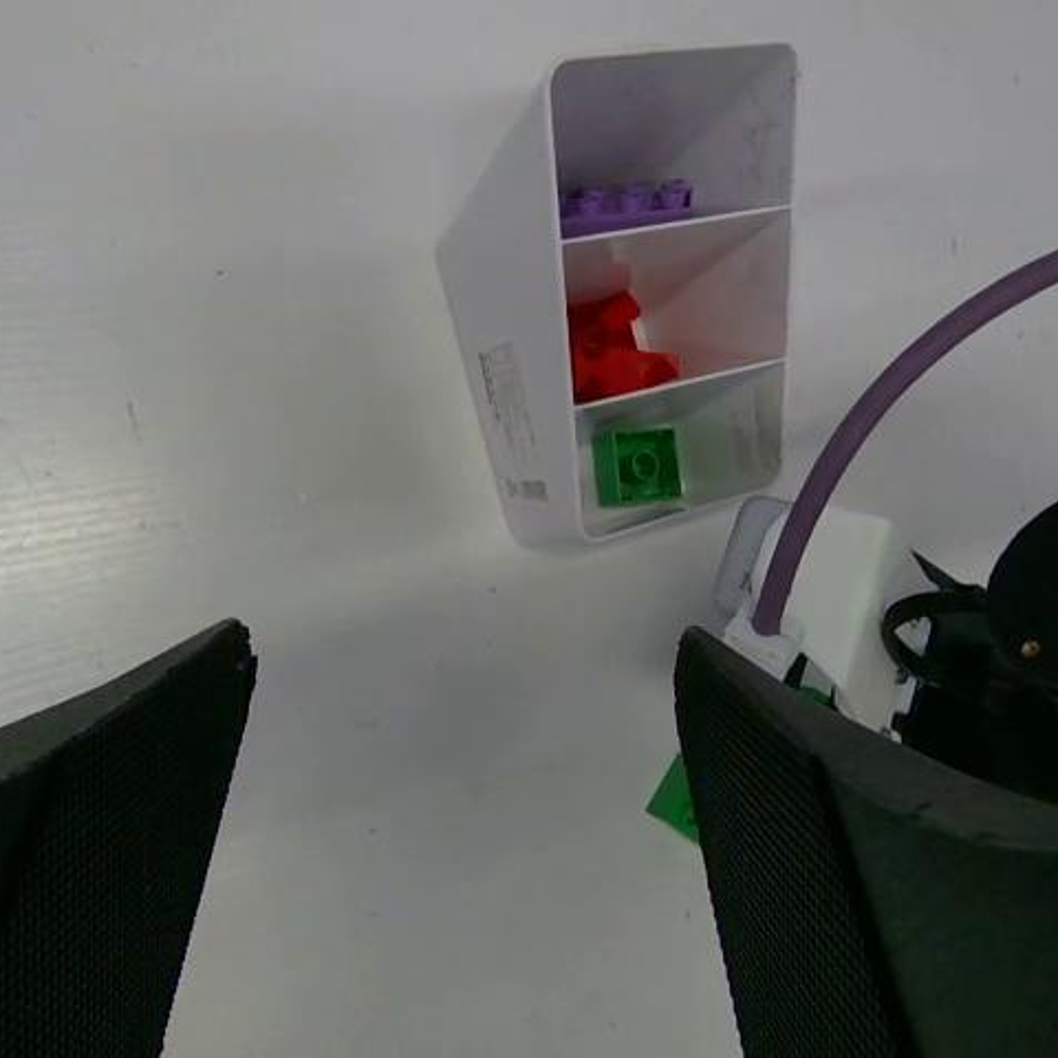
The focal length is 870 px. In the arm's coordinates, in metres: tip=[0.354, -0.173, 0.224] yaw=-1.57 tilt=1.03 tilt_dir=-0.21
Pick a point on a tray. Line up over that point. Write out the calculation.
Tray: at (508, 331)
Going straight down, the gripper lands at: (307, 630)
Gap right in the picture ~ 0.062 m
Gap up in the picture ~ 0.112 m
Picture right, in the arm's axes = (cos(yaw), sin(yaw)) = (cos(-1.57), sin(-1.57)) = (0.001, -1.000)
Picture up, in the arm's axes = (-sin(yaw), cos(yaw)) = (1.000, 0.001)
Move = gap right * picture right + gap up * picture up = 0.062 * (0.001, -1.000) + 0.112 * (1.000, 0.001) = (0.112, -0.062) m
Goal = tip + move = (0.354, -0.173) + (0.112, -0.062) = (0.466, -0.235) m
Distance to move = sqrt(0.112**2 + (-0.062)**2) = 0.128 m
Lined up before the move (within 0.02 m)? 0.128 >= 0.02, so no
